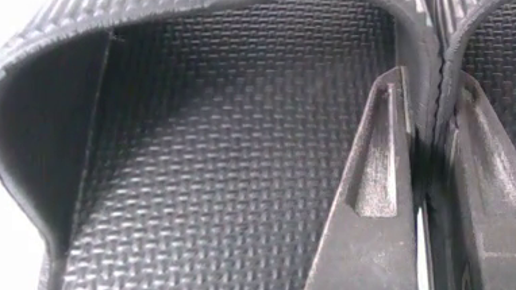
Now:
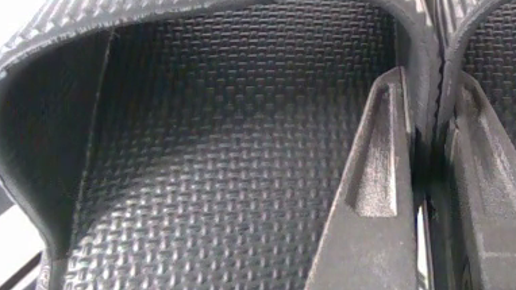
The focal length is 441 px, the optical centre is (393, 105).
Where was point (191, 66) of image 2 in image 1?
moved
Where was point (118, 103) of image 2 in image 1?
moved
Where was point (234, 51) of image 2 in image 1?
moved
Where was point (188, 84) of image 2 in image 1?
moved
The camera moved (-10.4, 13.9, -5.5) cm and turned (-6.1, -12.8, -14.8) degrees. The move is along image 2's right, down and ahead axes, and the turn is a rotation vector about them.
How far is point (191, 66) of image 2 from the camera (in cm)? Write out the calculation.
Same point in image 1: it moved, so can't triangulate
Estimated depth: about 13.0 cm
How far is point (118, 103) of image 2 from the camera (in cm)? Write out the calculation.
Same point in image 1: it moved, so can't triangulate
Estimated depth: about 12.2 cm
